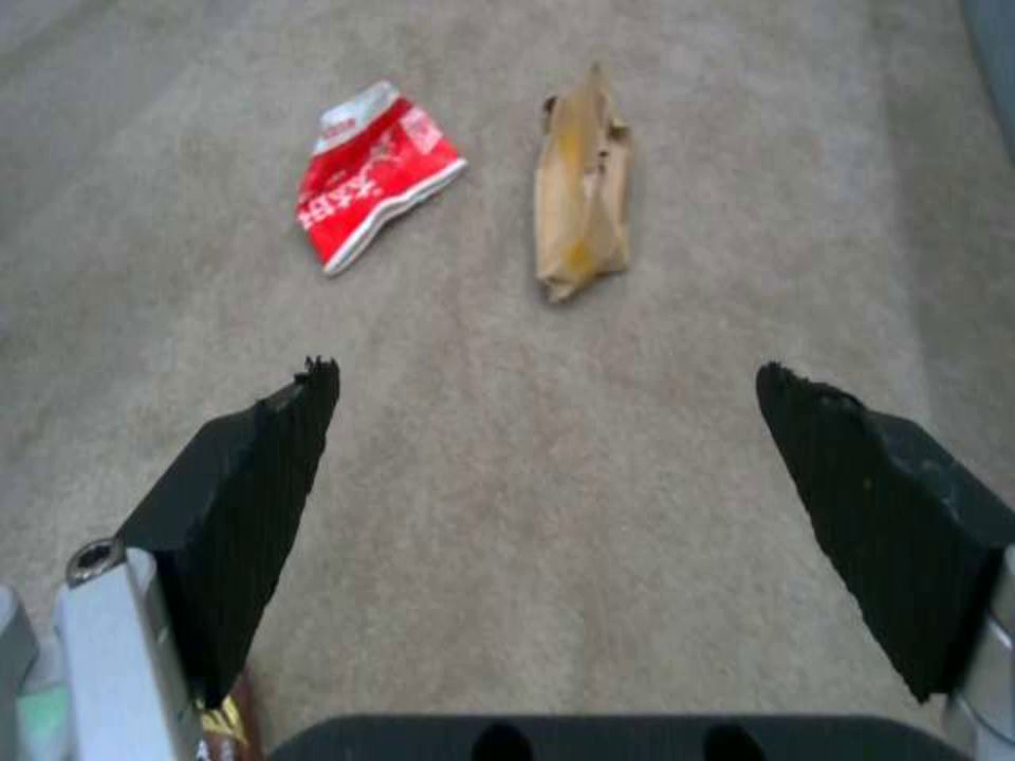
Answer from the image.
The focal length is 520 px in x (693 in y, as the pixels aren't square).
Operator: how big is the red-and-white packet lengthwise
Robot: 14.9 centimeters
